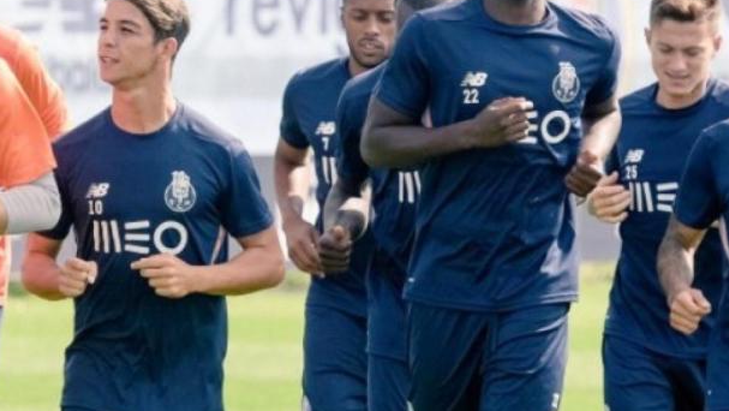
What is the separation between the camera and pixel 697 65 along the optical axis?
70.9ft

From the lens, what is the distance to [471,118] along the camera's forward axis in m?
18.7

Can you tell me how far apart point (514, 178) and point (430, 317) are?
72cm

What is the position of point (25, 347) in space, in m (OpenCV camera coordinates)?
(-2.75, 1.15, 42.29)

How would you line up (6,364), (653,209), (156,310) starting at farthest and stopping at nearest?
(6,364) → (653,209) → (156,310)

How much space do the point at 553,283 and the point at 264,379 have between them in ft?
66.3

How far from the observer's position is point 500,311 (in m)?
18.8

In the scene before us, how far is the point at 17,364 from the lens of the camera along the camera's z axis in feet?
131

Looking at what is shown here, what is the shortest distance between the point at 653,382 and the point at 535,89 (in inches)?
109

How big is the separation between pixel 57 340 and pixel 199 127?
83.4 ft

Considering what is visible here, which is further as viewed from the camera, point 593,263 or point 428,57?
point 593,263

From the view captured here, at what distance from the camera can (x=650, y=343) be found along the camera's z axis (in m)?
21.3

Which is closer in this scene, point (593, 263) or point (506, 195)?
point (506, 195)

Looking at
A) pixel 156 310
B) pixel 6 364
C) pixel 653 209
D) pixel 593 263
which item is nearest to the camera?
pixel 156 310

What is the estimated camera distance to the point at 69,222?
18257 mm

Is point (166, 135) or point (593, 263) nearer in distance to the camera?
point (166, 135)

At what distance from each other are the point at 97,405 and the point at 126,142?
0.96 meters

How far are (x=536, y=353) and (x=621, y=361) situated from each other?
2667mm

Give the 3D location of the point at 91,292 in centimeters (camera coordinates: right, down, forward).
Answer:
(-94, 30, 1791)

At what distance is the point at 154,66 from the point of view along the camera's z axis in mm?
17962

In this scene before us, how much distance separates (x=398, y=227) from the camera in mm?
21456

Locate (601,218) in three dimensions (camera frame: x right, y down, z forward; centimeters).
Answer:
(91, 5, 2009)

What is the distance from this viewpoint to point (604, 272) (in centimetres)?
5146
